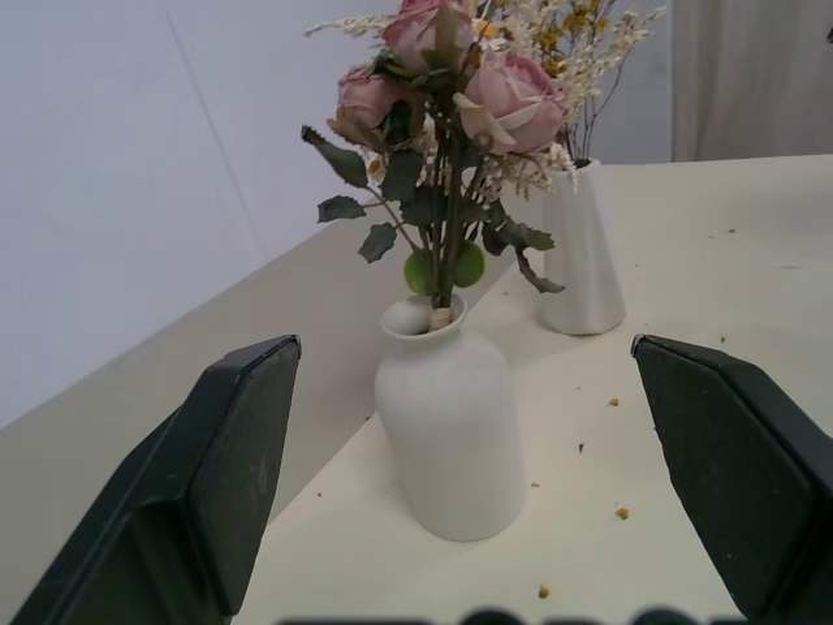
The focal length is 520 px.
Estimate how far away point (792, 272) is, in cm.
46.2
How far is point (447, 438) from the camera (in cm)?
27.0
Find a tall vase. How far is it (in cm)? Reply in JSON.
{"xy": [444, 387], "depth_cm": 26.3}
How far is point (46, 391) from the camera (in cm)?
57.5
